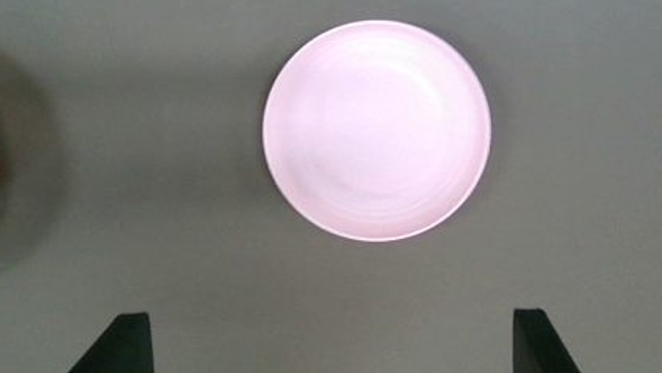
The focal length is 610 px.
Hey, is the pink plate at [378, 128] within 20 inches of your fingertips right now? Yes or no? yes
